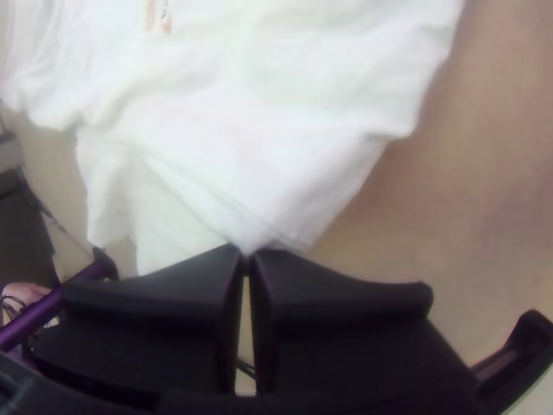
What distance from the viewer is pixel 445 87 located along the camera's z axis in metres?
0.094

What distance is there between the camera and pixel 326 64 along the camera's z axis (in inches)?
4.16

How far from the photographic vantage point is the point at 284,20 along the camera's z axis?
0.103 metres

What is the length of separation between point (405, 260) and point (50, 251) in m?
0.657

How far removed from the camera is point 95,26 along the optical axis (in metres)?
0.139

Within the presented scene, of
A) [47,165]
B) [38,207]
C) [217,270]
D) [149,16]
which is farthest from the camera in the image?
[38,207]

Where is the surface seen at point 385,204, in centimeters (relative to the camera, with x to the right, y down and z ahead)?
(5.8, 0.0, 13.1)

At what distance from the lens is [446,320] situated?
0.148 m

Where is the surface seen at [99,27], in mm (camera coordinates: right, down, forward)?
(-141, -142, 139)

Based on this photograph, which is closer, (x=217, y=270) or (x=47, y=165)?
(x=217, y=270)

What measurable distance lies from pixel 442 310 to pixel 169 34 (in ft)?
0.826

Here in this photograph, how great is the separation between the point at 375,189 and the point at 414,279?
66mm

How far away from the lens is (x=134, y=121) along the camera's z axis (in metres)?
0.153

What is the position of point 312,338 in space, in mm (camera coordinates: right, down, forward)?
(6, 22, 40)

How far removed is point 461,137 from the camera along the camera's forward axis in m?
0.101

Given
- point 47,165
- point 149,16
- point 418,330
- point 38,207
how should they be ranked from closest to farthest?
point 418,330
point 149,16
point 47,165
point 38,207

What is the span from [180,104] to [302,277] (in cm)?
12.6

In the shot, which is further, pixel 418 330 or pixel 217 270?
pixel 217 270

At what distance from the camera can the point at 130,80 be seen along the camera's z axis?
0.142 meters

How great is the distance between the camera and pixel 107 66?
0.490 feet

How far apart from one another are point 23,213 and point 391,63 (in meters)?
0.640

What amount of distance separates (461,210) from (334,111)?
0.284 feet

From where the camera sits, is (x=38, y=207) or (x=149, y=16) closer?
(x=149, y=16)
